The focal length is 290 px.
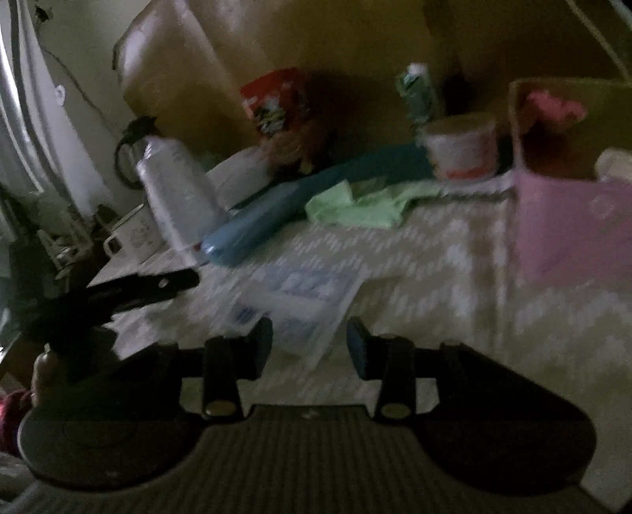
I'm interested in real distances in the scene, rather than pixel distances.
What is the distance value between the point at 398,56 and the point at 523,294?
421mm

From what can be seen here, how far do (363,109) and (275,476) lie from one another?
1.744 ft

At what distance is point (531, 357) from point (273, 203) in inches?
11.45

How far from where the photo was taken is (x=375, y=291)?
19.9cm

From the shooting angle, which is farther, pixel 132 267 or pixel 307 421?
pixel 132 267

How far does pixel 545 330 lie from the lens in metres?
0.116

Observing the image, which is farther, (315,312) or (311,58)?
(311,58)

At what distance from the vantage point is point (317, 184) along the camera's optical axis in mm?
422

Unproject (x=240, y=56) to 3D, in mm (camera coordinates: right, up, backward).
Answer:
(-139, 397, -480)

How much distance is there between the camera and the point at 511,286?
148 millimetres

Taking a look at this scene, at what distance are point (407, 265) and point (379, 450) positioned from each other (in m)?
0.174

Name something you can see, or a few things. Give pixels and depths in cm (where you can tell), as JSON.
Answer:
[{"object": "pink box", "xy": [572, 229]}, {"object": "wipes pack", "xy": [304, 299], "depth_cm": 22.4}]

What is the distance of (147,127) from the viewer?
22.47 inches

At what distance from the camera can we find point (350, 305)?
19.9 cm

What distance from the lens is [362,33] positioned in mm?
376

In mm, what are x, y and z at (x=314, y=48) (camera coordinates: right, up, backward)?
(9, 362, -424)

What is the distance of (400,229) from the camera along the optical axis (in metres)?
0.243

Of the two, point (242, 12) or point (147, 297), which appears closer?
point (147, 297)
